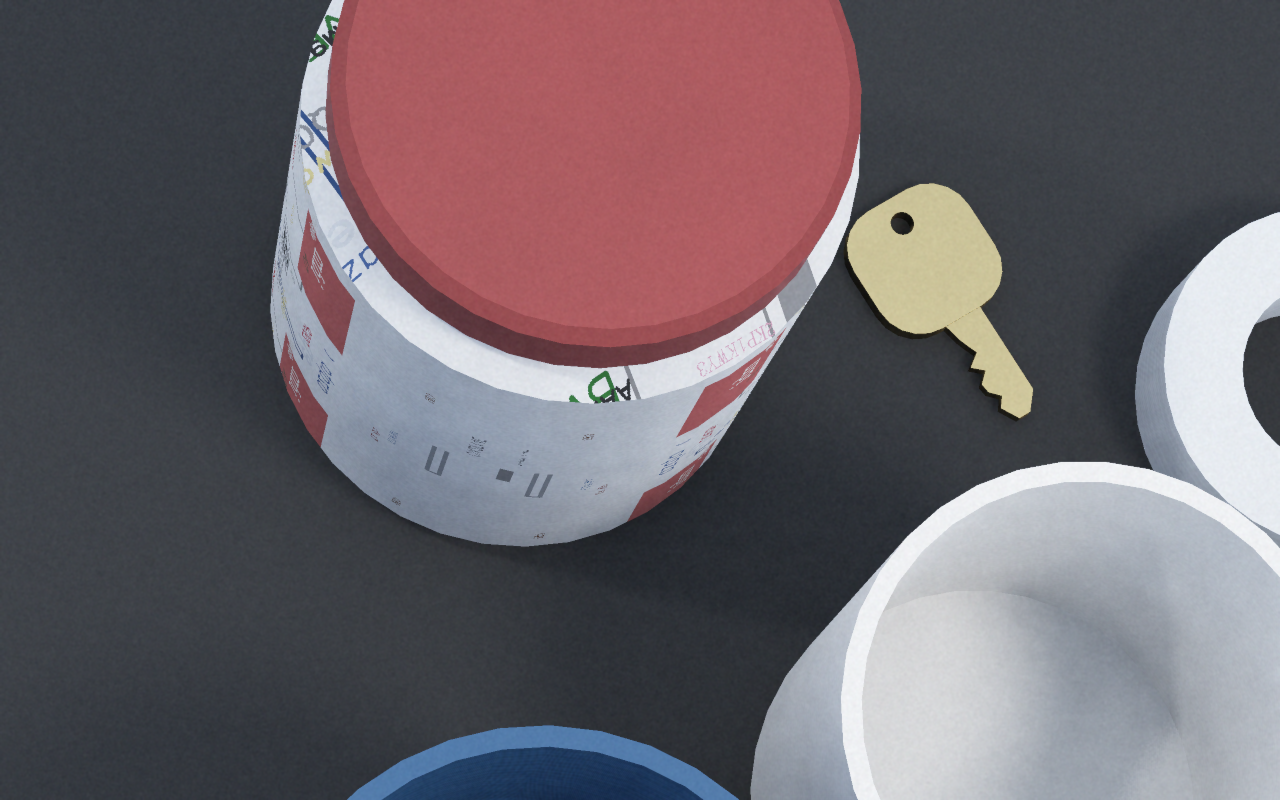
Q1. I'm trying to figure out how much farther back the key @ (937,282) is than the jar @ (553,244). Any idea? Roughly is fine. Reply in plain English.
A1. Depth difference is 13 cm.

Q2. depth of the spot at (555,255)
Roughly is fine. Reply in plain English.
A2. Roughly 54 cm.

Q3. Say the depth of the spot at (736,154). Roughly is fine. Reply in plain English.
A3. Roughly 55 cm.

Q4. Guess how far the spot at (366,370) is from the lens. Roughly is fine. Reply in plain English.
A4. Estimated at 59 cm.

